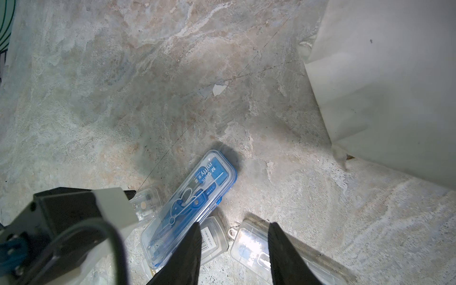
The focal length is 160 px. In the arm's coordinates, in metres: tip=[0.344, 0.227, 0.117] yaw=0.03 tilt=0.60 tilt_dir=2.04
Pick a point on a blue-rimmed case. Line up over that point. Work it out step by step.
Blue-rimmed case: pixel (195, 199)
Spot straight below the gripper: (256, 190)
Error right in the picture ~ -0.074 m
Error up in the picture ~ -0.012 m
Picture right, in the arm's axes = (cos(yaw), sin(yaw)) = (cos(0.03), sin(0.03)) = (1.000, 0.030)
Picture up, in the arm's axes = (-sin(yaw), cos(yaw)) = (-0.030, 1.000)
Move = error right * picture right + error up * picture up = -0.074 * (1.000, 0.030) + (-0.012) * (-0.030, 1.000) = (-0.074, -0.014) m
Target = tip + move = (0.344, 0.227) + (-0.074, -0.014) = (0.270, 0.213) m
Distance to move = sqrt((-0.074)**2 + (-0.014)**2) = 0.075 m
Lined up before moving (within 0.02 m)? 0.075 >= 0.02, so no
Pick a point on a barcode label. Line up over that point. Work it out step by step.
Barcode label: pixel (208, 244)
Spot straight below the gripper: (256, 190)
Error right in the picture ~ -0.064 m
Error up in the picture ~ -0.070 m
Picture right, in the arm's axes = (cos(yaw), sin(yaw)) = (cos(0.03), sin(0.03)) = (1.000, 0.030)
Picture up, in the arm's axes = (-sin(yaw), cos(yaw)) = (-0.030, 1.000)
Move = error right * picture right + error up * picture up = -0.064 * (1.000, 0.030) + (-0.070) * (-0.030, 1.000) = (-0.062, -0.072) m
Target = tip + move = (0.344, 0.227) + (-0.062, -0.072) = (0.282, 0.155) m
Distance to move = sqrt((-0.062)**2 + (-0.072)**2) = 0.095 m
Lined up before moving (within 0.02 m)? 0.095 >= 0.02, so no
